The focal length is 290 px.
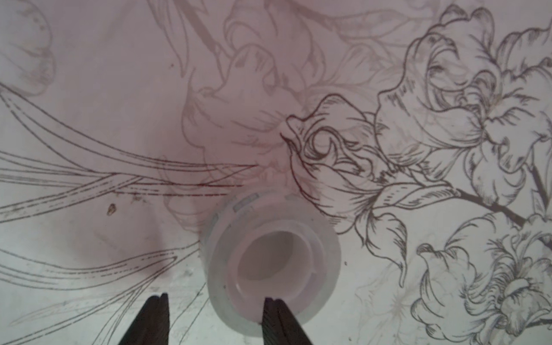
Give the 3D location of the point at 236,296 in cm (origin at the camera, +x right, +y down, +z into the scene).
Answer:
(-1.5, 4.2, 10.8)

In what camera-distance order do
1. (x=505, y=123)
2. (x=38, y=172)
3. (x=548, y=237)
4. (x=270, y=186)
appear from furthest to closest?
(x=548, y=237) → (x=505, y=123) → (x=270, y=186) → (x=38, y=172)

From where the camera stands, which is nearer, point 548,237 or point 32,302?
point 32,302

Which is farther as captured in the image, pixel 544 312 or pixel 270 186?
pixel 544 312

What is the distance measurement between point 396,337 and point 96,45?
0.173 metres

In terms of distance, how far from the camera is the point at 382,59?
115 millimetres

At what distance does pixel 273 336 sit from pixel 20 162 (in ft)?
0.292

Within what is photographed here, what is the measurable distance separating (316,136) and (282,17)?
0.041 meters

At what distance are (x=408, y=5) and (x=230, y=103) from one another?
0.074m

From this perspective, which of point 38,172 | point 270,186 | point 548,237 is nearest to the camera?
point 38,172

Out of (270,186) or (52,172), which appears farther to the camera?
(270,186)

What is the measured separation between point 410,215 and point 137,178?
0.114m

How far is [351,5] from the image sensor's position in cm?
10.4

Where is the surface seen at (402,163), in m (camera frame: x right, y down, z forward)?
(0.050, -0.004, 0.131)

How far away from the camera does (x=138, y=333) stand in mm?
73

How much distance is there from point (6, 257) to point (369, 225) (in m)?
0.135

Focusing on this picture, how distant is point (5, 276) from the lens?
8.2 centimetres

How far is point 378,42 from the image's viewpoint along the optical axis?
0.368 ft

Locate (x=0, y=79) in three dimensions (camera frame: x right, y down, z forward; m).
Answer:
(-0.079, -0.025, 0.068)

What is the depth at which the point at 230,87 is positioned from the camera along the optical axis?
0.095 meters

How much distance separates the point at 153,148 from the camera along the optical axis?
0.295ft

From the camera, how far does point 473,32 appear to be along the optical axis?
12.7cm

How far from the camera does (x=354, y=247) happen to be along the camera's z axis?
5.25 inches
